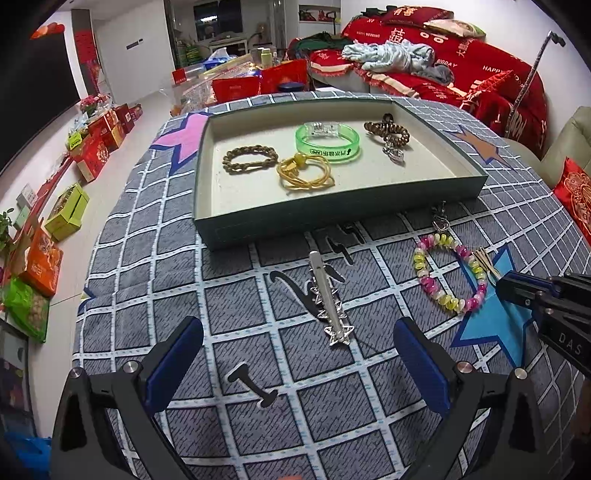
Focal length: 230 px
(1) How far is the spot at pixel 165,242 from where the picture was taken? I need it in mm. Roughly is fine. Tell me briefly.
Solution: Approximately 178 mm.
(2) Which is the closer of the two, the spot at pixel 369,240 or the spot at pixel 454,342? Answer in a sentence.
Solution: The spot at pixel 454,342 is closer.
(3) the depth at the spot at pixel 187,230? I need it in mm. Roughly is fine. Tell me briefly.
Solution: 185 mm or so.
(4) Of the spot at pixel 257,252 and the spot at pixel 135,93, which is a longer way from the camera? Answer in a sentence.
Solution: The spot at pixel 135,93 is further.
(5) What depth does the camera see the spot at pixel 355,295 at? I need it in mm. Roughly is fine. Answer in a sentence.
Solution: The depth is 145 mm.
